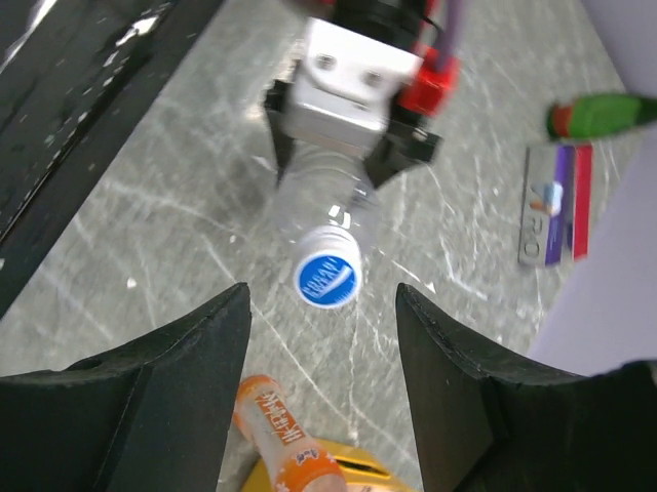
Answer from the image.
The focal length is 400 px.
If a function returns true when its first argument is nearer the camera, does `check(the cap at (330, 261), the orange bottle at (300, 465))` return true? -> Yes
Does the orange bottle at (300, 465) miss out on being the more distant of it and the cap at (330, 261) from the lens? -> No
